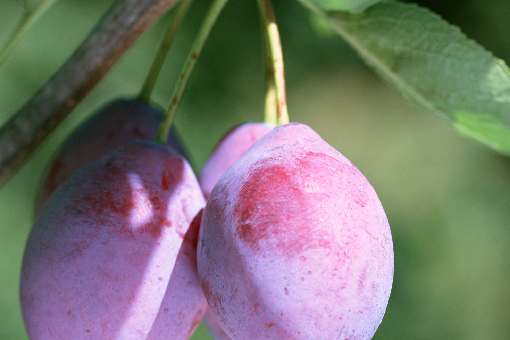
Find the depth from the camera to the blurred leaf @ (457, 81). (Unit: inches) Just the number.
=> 8.9
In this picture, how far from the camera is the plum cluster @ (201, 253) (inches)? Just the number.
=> 8.0
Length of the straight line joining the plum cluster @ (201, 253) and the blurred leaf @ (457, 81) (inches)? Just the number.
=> 2.6
